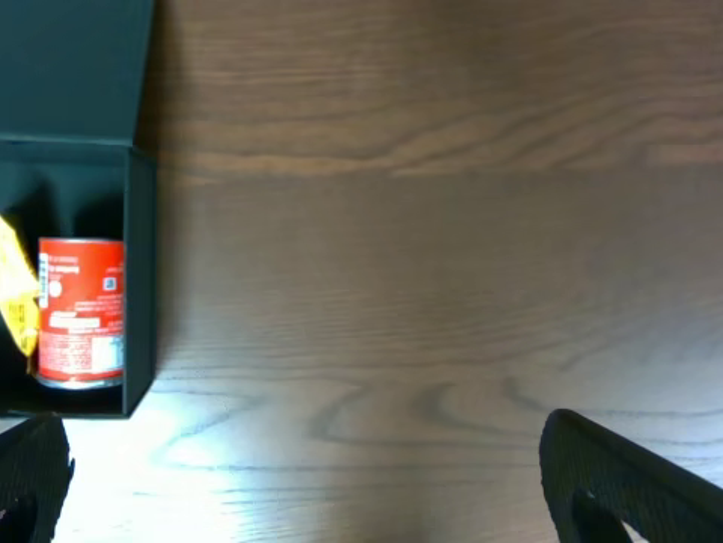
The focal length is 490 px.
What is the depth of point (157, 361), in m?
0.403
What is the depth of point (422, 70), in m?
0.404
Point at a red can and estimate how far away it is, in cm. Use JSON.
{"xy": [82, 263], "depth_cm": 32.5}
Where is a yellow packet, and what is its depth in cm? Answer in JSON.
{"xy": [15, 276], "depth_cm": 34.6}
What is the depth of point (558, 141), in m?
0.418
